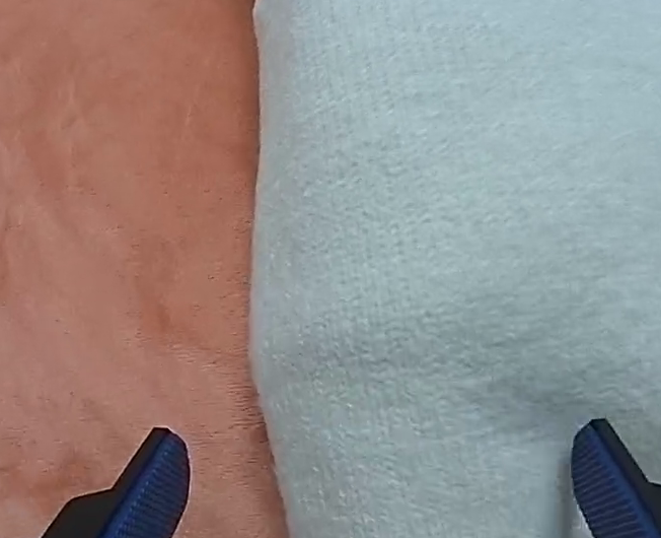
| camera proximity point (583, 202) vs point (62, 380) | point (583, 202) |
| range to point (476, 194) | 0.129m |
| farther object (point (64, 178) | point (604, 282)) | point (64, 178) |
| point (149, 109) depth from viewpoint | 0.222m |
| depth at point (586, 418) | 0.122m |
